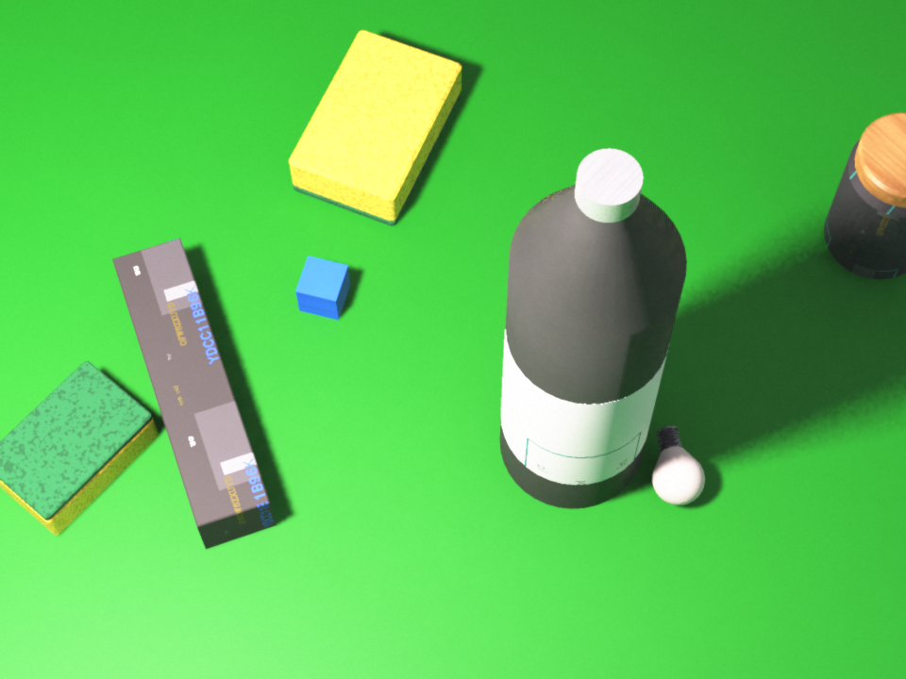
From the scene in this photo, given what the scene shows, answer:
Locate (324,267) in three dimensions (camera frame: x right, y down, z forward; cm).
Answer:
(-8.1, -4.5, 109.9)

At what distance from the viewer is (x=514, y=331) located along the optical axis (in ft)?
2.95

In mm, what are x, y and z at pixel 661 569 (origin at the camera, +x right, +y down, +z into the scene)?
(124, 136, 1038)

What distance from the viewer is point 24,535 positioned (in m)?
1.05

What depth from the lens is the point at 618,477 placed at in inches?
40.57

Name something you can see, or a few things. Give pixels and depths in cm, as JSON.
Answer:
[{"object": "cube", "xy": [323, 288], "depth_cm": 109.2}, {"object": "box", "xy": [193, 394], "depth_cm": 104.5}]

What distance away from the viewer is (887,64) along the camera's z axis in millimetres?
1196

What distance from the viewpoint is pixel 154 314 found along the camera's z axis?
42.09 inches

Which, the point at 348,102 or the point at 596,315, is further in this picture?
the point at 348,102

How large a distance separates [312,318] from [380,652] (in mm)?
223

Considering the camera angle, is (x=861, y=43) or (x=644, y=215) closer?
(x=644, y=215)

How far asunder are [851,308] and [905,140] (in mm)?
122

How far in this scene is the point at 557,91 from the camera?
46.76 inches

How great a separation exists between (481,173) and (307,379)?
18.6 centimetres

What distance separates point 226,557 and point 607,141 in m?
0.38

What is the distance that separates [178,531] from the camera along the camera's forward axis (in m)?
1.05

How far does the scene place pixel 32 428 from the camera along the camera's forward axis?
104.5 centimetres

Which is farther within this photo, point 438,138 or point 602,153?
point 438,138
